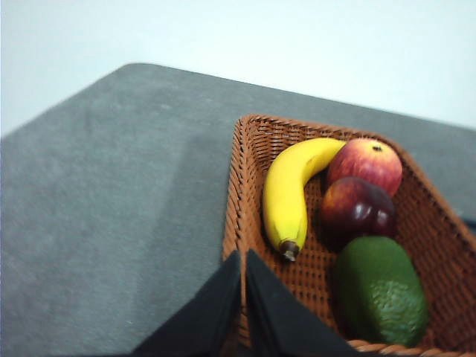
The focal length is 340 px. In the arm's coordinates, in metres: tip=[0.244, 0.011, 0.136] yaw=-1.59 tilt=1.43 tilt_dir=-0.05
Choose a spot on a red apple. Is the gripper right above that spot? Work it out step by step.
Red apple: pixel (365, 164)
Going straight down, the gripper lands: below the image
Error right in the image: about 0.122 m
Error up in the image: about 0.190 m
Image right, in the arm's axes = (cos(yaw), sin(yaw)) = (cos(-1.59), sin(-1.59)) = (-0.019, -1.000)
Image up, in the arm's axes = (-sin(yaw), cos(yaw)) = (1.000, -0.019)
Move = error right * image right + error up * image up = 0.122 * (-0.019, -1.000) + 0.190 * (1.000, -0.019) = (0.188, -0.126) m
Goal = tip + move = (0.244, 0.011) + (0.188, -0.126) = (0.432, -0.115) m
Length of the move = sqrt(0.188^2 + (-0.126)^2) = 0.226 m
Lined up (within 0.02 m)? 0.226 >= 0.02, so no
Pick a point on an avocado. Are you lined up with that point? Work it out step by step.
Avocado: pixel (381, 291)
Going straight down, the gripper lands: below the image
Error right in the image: about 0.096 m
Error up in the image: about 0.055 m
Image right, in the arm's axes = (cos(yaw), sin(yaw)) = (cos(-1.59), sin(-1.59)) = (-0.019, -1.000)
Image up, in the arm's axes = (-sin(yaw), cos(yaw)) = (1.000, -0.019)
Move = error right * image right + error up * image up = 0.096 * (-0.019, -1.000) + 0.055 * (1.000, -0.019) = (0.053, -0.097) m
Goal = tip + move = (0.244, 0.011) + (0.053, -0.097) = (0.297, -0.086) m
Length of the move = sqrt(0.053^2 + (-0.097)^2) = 0.111 m
Lined up (within 0.02 m)? 0.111 >= 0.02, so no
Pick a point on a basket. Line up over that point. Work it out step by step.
Basket: pixel (236, 193)
Going straight down, the gripper lands: below the image
Error right in the image: about 0.004 m
Error up in the image: about 0.124 m
Image right, in the arm's axes = (cos(yaw), sin(yaw)) = (cos(-1.59), sin(-1.59)) = (-0.019, -1.000)
Image up, in the arm's axes = (-sin(yaw), cos(yaw)) = (1.000, -0.019)
Move = error right * image right + error up * image up = 0.004 * (-0.019, -1.000) + 0.124 * (1.000, -0.019) = (0.124, -0.006) m
Goal = tip + move = (0.244, 0.011) + (0.124, -0.006) = (0.368, 0.005) m
Length of the move = sqrt(0.124^2 + (-0.006)^2) = 0.124 m
Lined up to begin with (within 0.02 m)? 0.124 >= 0.02, so no
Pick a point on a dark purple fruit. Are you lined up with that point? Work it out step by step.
Dark purple fruit: pixel (358, 209)
Going straight down, the gripper lands: below the image
Error right in the image: about 0.102 m
Error up in the image: about 0.133 m
Image right, in the arm's axes = (cos(yaw), sin(yaw)) = (cos(-1.59), sin(-1.59)) = (-0.019, -1.000)
Image up, in the arm's axes = (-sin(yaw), cos(yaw)) = (1.000, -0.019)
Move = error right * image right + error up * image up = 0.102 * (-0.019, -1.000) + 0.133 * (1.000, -0.019) = (0.131, -0.105) m
Goal = tip + move = (0.244, 0.011) + (0.131, -0.105) = (0.375, -0.094) m
Length of the move = sqrt(0.131^2 + (-0.105)^2) = 0.168 m
Lined up (within 0.02 m)? 0.168 >= 0.02, so no
